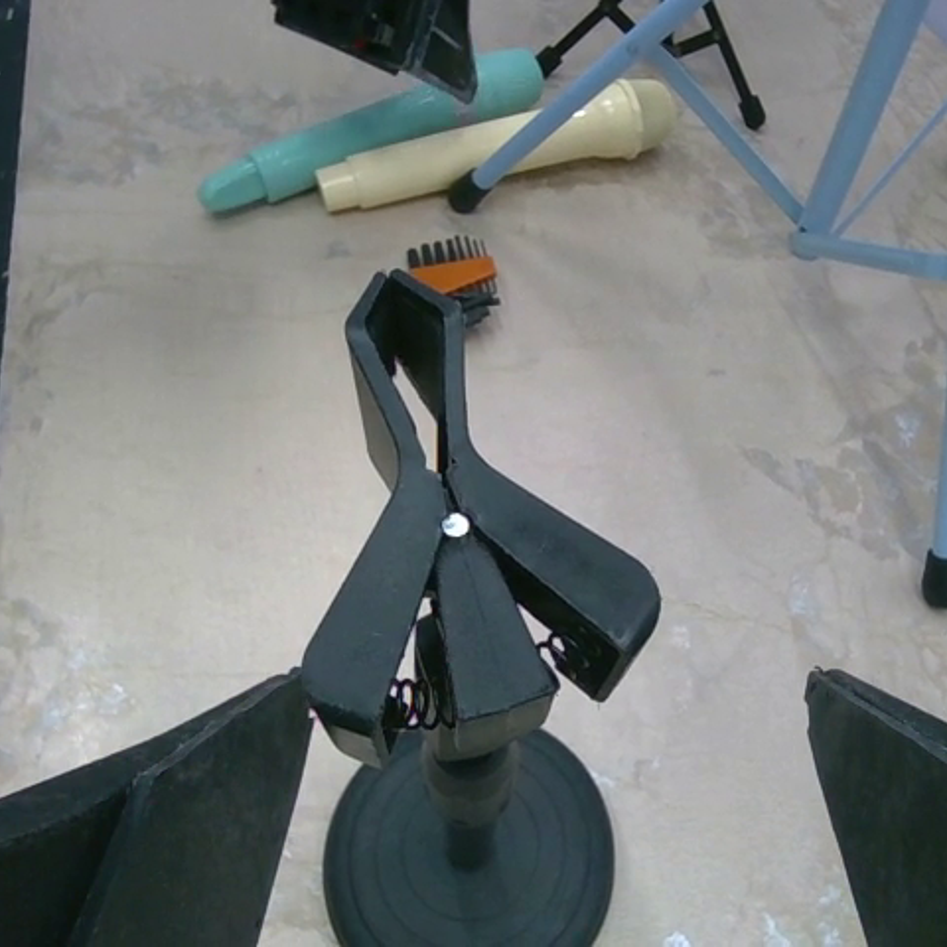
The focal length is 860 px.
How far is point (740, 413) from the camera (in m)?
0.467
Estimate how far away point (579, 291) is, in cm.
50.8
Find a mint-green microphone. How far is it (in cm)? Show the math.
Position in the image: (419, 113)
Endpoints: (200, 195), (540, 68)
Size in pixels = √((540 − 200)² + (195 − 68)²) = 363 px
True size ≈ 23.5 cm
Distance from the camera = focal length × true size ÷ size in pixels = 860 × 23.5 ÷ 363 = 55.7 cm
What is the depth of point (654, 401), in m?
0.466
